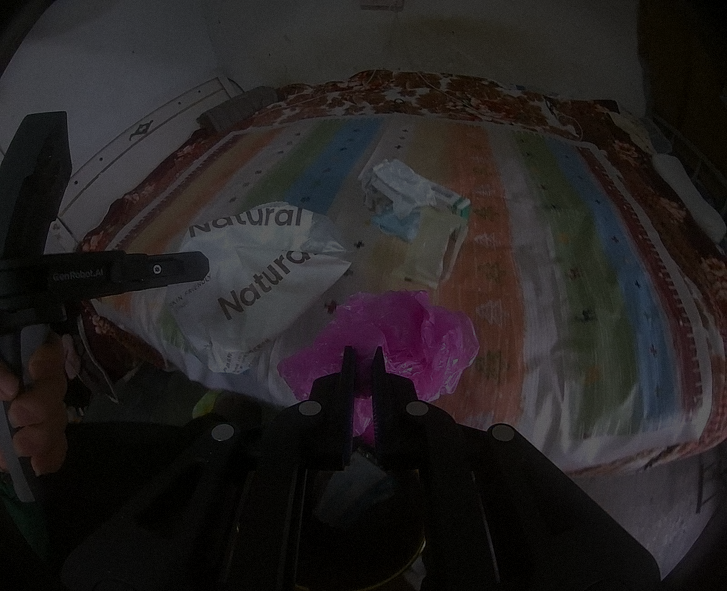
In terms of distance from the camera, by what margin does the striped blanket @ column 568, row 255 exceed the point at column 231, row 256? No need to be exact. 18 centimeters
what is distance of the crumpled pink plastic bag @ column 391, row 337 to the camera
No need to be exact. 13 centimeters
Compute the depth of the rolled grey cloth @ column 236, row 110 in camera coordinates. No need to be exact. 102 centimeters
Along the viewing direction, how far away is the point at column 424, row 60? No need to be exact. 87 centimeters
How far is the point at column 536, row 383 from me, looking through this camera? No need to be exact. 25 centimeters
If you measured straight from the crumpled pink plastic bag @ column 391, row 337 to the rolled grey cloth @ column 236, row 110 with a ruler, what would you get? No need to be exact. 137 centimeters
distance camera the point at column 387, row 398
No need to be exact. 8 centimeters
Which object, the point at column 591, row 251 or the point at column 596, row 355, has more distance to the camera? the point at column 591, row 251
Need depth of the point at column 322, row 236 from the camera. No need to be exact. 19 centimeters
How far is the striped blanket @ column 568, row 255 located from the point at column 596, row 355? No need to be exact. 18 centimeters
